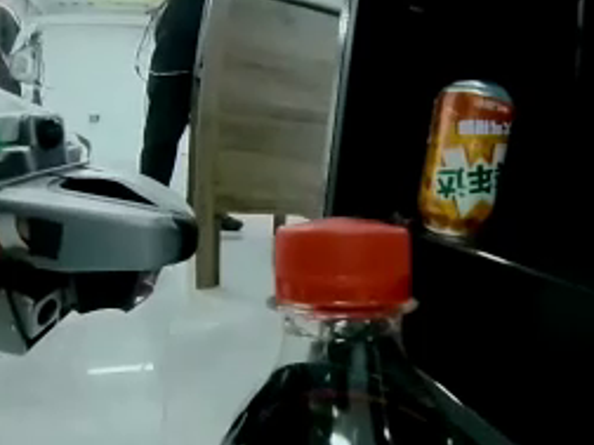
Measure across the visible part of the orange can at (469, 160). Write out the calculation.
Actual size ≈ 5.7 cm
Edges: (427, 153), (499, 166)
Size in the image = √((499 - 427)² + (166 - 153)²) = 73 px
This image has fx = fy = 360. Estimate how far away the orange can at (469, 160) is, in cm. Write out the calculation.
Distance from the camera = focal length × actual size / size in the image = 360 × 5.7 / 73 = 28.1 cm
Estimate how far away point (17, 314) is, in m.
0.14
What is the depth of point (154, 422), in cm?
38.3
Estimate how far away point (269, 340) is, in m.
0.62
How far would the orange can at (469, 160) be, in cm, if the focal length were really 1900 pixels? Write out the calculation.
Distance from the camera = focal length × actual size / size in the image = 1900 × 5.7 / 73 = 148.4 cm
